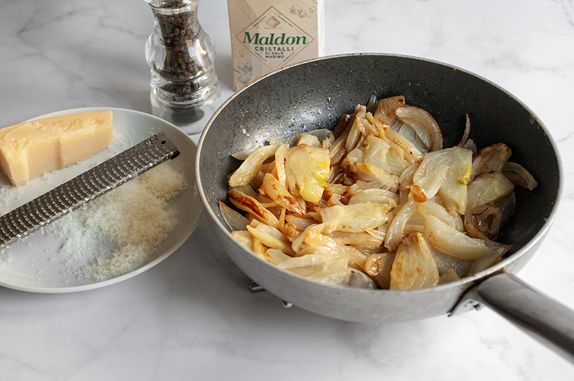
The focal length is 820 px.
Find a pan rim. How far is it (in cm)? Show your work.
Position in the image: (386, 292)
Edge pixels: (195, 164), (555, 210)
Apparent span = sqrt((555 - 195)**2 + (210 - 164)**2) = 363 px
Real span ~ 27.5 cm
Depth = focal length * real span / apparent span = 820 * 27.5 / 363 = 62.1 cm
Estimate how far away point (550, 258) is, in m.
0.76
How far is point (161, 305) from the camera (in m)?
0.73
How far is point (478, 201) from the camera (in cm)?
74.0
